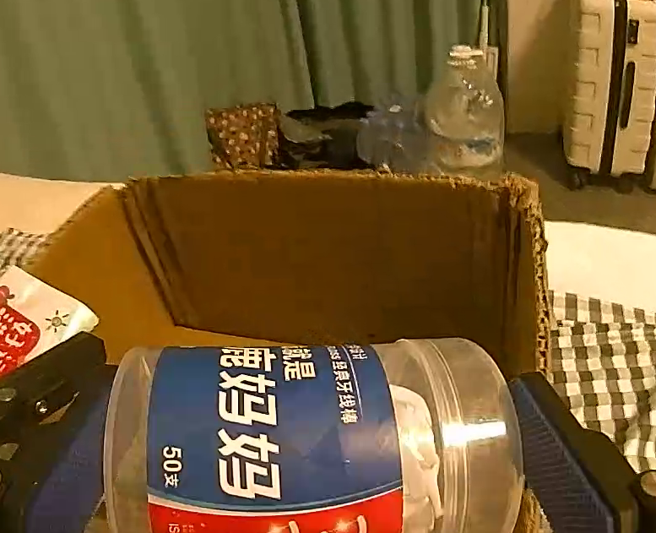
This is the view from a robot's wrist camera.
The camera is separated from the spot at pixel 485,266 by 28 centimetres.
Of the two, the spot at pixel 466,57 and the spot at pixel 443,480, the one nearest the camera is the spot at pixel 443,480.
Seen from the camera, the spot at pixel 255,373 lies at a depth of 11 centimetres.
